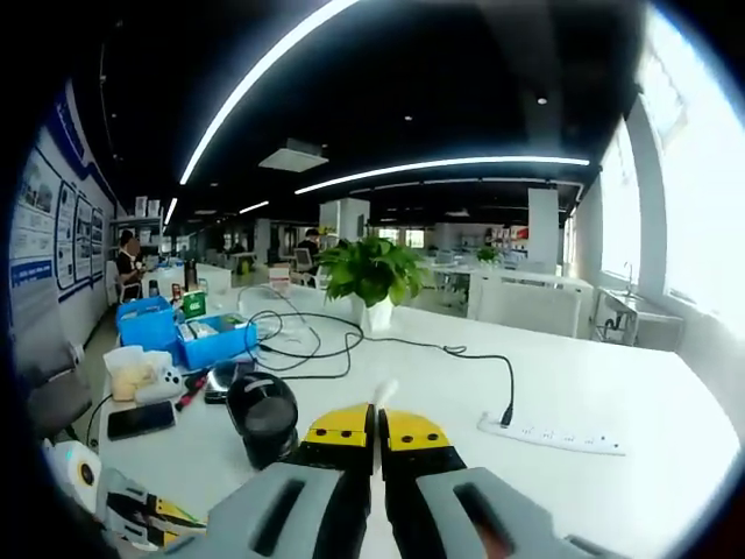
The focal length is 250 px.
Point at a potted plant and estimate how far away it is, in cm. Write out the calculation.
Pixel: (367, 268)
Endpoints: (339, 245), (401, 302)
Apparent span = √((401 − 339)² + (302 − 245)²) = 84 px
Physical span ≈ 26.2 cm
Distance = focal length × physical span ÷ apparent span = 250 × 26.2 ÷ 84 = 78.0 cm
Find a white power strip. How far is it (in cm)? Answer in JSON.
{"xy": [559, 437], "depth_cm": 27.8}
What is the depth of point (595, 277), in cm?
295.4
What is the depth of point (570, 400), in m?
0.369
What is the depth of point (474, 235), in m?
4.795
